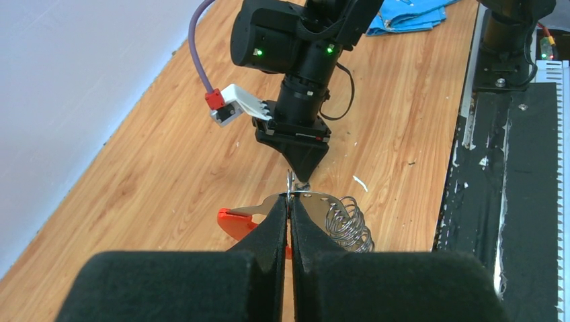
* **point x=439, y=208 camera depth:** 0.380 m
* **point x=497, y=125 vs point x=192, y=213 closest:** point x=497, y=125
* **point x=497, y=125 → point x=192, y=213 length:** 0.493 m
